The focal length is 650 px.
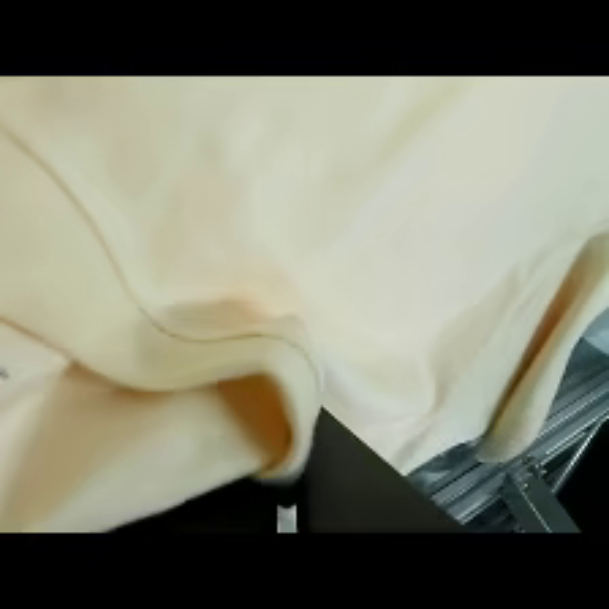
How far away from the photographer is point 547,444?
45.4 cm

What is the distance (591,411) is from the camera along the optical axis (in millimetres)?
488

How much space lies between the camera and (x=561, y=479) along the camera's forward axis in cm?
53.0

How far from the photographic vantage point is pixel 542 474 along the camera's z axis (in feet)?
1.40
